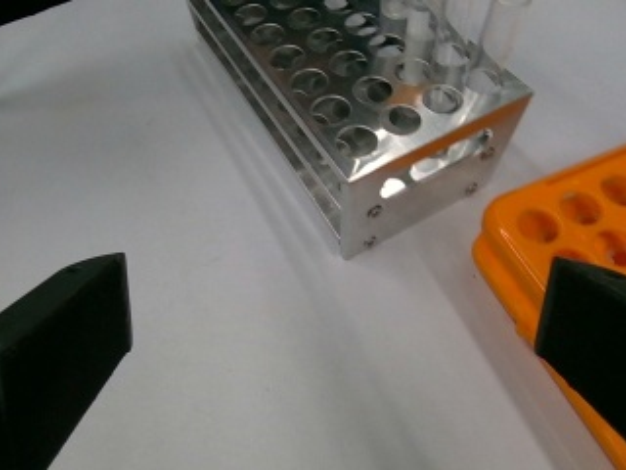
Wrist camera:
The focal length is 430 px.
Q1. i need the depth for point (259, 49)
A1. 22.9 cm

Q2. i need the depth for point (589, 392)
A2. 8.3 cm

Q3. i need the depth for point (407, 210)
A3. 23.5 cm

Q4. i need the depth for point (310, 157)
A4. 22.6 cm

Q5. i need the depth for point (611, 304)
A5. 7.7 cm

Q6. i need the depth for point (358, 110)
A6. 20.2 cm

